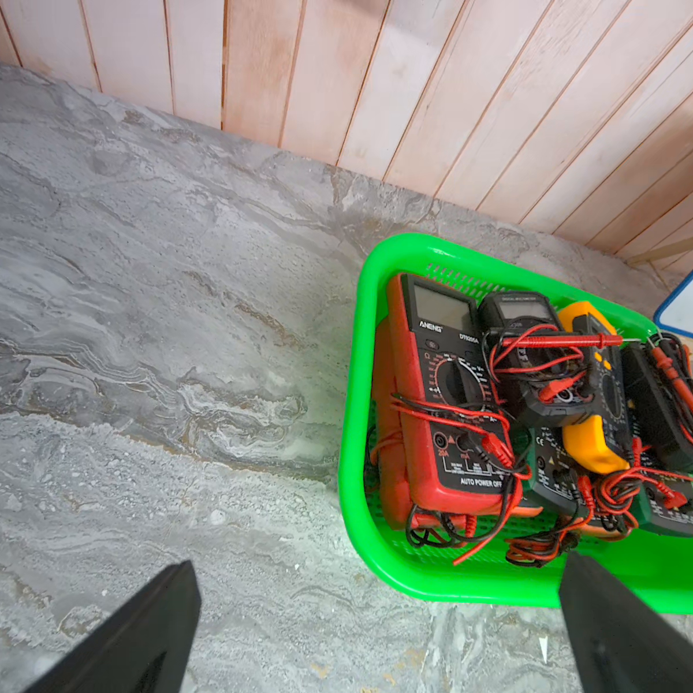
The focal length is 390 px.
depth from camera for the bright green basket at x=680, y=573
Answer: 34.1 centimeters
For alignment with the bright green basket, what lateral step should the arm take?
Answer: right 26.5 centimeters
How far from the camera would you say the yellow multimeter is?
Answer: 29.7 centimeters
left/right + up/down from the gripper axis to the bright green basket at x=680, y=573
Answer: right 26.5 centimeters / down 22.7 centimeters
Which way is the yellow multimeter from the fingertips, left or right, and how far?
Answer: right 16.5 centimeters
